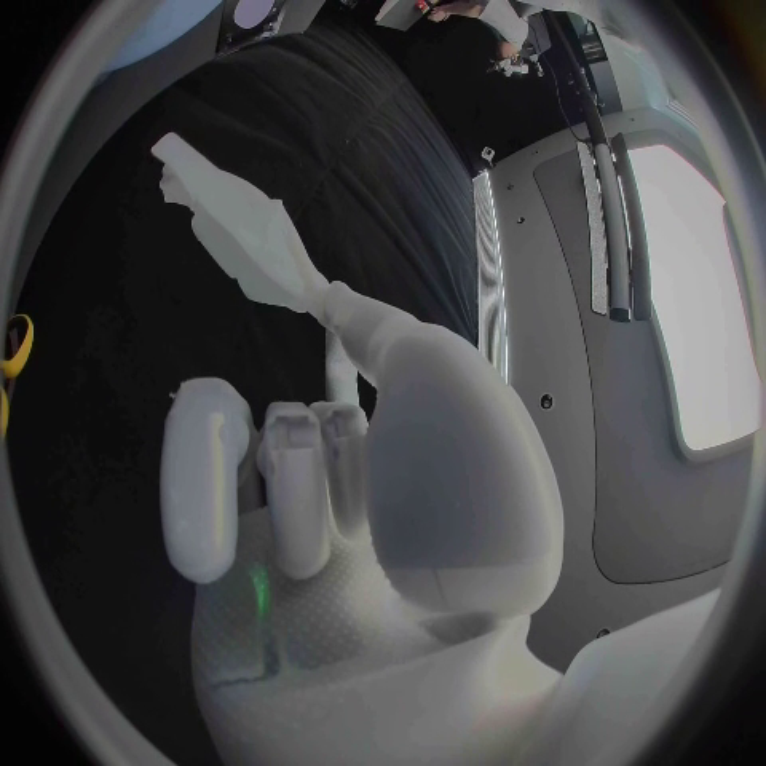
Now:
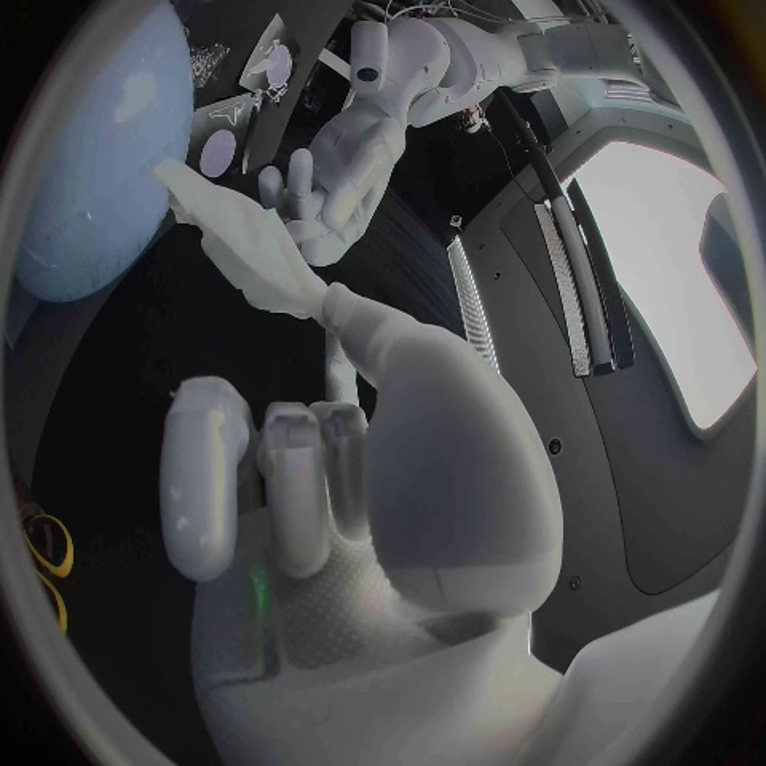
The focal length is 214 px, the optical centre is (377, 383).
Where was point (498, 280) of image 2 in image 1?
[521, 224]
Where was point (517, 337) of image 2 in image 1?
[530, 286]
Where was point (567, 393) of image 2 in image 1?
[569, 355]
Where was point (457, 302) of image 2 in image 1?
[474, 234]
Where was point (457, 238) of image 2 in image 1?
[485, 172]
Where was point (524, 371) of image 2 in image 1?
[530, 320]
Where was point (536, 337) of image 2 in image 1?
[549, 292]
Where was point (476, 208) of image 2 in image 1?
[511, 147]
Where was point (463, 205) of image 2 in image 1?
[498, 140]
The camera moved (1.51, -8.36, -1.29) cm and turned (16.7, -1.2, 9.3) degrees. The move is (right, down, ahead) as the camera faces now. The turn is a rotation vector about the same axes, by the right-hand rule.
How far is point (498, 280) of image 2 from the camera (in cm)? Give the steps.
In image 1: (521, 224)
Lens distortion: too large to triangulate
Depth ~ 174.4 cm
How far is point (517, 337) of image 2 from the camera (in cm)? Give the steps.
In image 1: (530, 286)
Lens distortion: too large to triangulate
Depth ~ 144.6 cm
